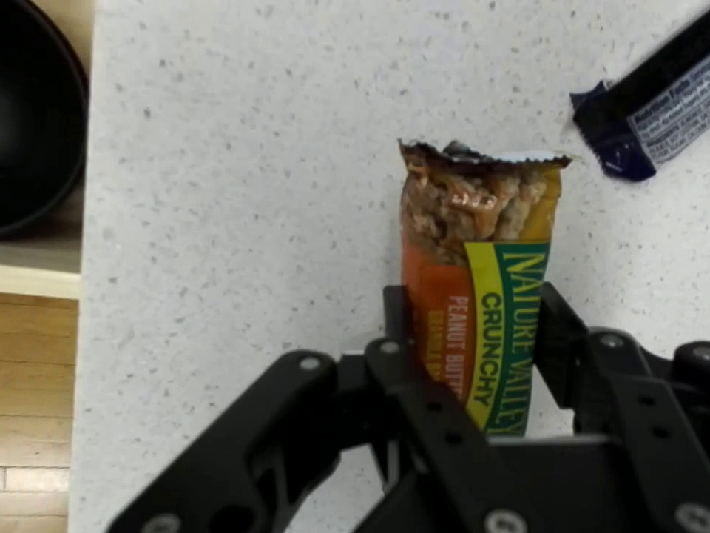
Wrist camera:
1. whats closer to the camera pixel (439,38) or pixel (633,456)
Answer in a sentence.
Of pixel (633,456) and pixel (439,38), the one nearer the lens is pixel (633,456).
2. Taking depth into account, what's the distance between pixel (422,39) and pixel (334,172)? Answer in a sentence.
The segment joining pixel (422,39) and pixel (334,172) has a length of 5.5 centimetres.
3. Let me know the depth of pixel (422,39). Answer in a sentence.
The image puts pixel (422,39) at a depth of 18.8 centimetres.
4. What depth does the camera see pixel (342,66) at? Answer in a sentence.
The image puts pixel (342,66) at a depth of 18.5 centimetres.
